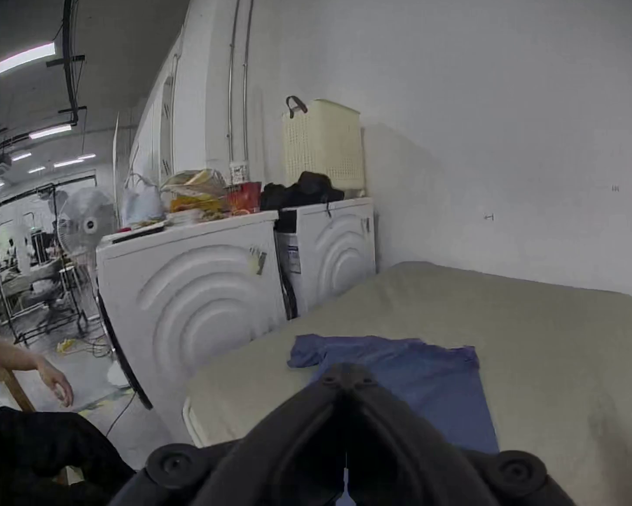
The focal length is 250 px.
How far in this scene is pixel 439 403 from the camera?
1.172 ft

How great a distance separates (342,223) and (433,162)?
1.884 feet

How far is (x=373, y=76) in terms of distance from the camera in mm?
1207

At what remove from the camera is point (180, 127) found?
1.74m

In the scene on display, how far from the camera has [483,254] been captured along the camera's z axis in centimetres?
101.5

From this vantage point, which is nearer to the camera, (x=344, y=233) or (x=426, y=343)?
(x=426, y=343)

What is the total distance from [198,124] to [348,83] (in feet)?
3.38

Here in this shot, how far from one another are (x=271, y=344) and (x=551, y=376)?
2.283 ft

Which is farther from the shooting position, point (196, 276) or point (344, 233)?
point (344, 233)

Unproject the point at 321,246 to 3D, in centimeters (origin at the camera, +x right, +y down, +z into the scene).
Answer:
(2.1, -2.7, 98.6)

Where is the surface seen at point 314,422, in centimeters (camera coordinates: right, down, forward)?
(-0.2, 5.4, 6.7)

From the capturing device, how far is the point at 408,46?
3.294 feet

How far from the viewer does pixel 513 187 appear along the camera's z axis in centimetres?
84.9

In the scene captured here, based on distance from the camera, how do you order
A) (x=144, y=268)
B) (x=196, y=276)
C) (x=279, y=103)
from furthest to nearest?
(x=279, y=103), (x=196, y=276), (x=144, y=268)

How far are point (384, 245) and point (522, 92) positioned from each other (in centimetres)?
112.9

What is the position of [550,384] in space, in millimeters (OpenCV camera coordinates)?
(470, 271, 297)

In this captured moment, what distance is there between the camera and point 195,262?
0.62 m

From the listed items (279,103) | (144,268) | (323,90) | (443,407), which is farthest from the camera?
(279,103)

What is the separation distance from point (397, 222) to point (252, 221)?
0.87 metres

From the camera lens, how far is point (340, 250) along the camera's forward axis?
107.9 centimetres

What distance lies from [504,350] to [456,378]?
17.4 cm

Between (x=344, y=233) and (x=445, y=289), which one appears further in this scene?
(x=344, y=233)

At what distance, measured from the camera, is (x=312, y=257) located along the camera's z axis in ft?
3.12
